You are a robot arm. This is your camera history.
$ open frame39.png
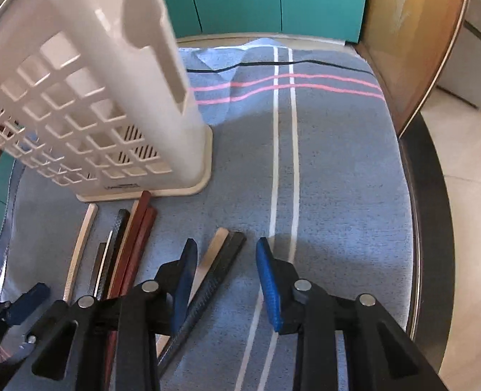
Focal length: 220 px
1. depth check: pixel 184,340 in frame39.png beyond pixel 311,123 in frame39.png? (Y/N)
N.
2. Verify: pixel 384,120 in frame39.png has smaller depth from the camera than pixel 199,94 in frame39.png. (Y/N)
Y.
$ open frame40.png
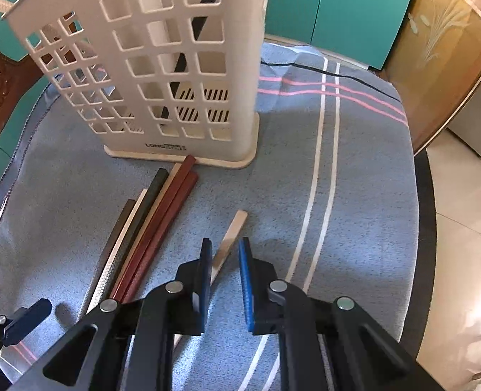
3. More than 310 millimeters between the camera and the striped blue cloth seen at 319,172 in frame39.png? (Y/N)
N.
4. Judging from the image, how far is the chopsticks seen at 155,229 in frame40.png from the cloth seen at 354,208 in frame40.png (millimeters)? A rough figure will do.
151 millimeters.
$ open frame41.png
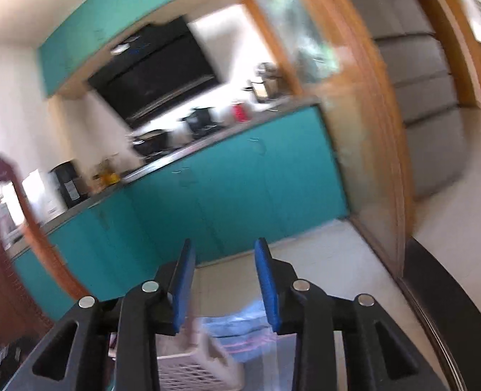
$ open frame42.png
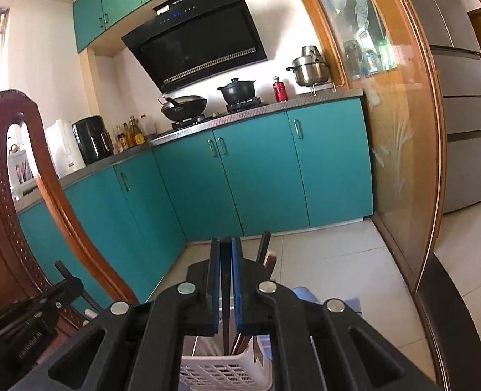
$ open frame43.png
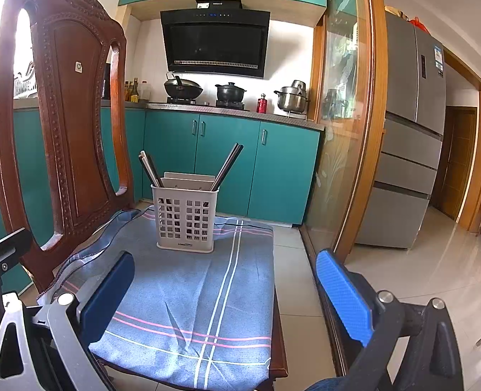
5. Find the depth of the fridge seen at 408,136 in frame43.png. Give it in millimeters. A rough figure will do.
1203 millimeters.
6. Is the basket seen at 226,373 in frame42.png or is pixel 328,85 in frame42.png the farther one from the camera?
Pixel 328,85 in frame42.png.
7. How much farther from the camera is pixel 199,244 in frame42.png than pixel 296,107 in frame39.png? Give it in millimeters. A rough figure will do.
1335 millimeters.
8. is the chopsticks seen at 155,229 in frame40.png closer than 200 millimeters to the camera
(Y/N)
Y.
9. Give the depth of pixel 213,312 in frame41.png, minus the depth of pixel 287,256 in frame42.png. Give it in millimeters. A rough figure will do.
-156 millimeters.
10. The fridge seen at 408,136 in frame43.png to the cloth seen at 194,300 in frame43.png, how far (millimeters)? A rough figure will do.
1668 millimeters.
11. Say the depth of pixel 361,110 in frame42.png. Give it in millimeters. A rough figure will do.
987 millimeters.
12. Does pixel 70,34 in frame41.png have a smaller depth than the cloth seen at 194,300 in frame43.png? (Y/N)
N.
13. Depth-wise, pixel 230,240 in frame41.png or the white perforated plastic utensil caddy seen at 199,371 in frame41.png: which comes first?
The white perforated plastic utensil caddy seen at 199,371 in frame41.png.
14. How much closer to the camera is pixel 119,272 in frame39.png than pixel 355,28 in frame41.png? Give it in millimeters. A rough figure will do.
315 millimeters.
